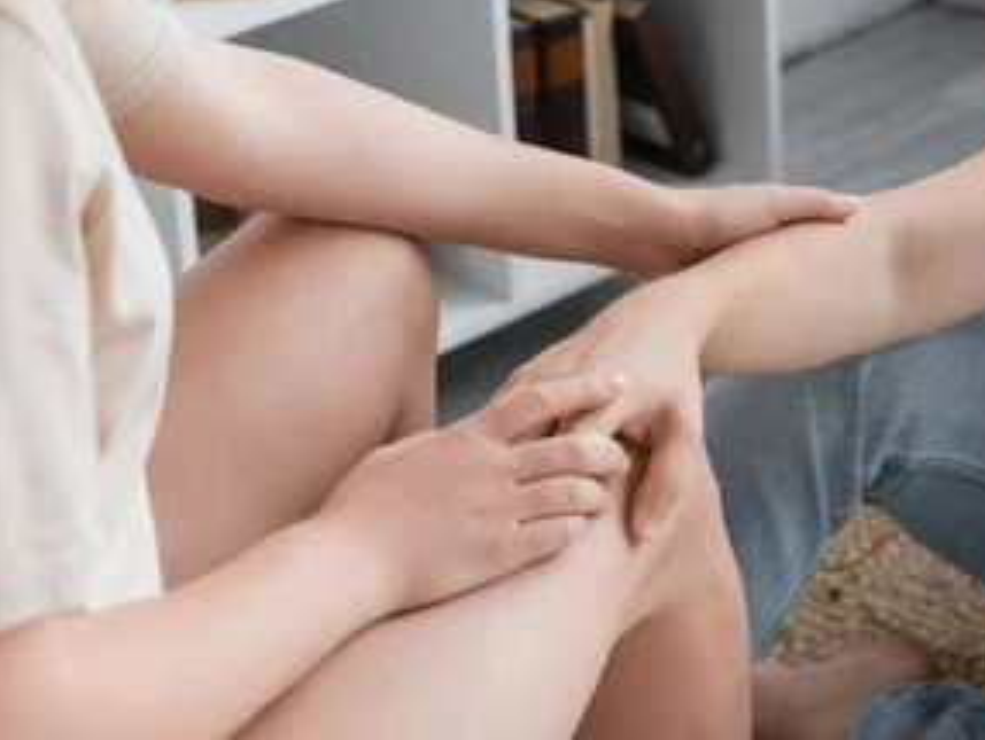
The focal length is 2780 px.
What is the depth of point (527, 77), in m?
2.570
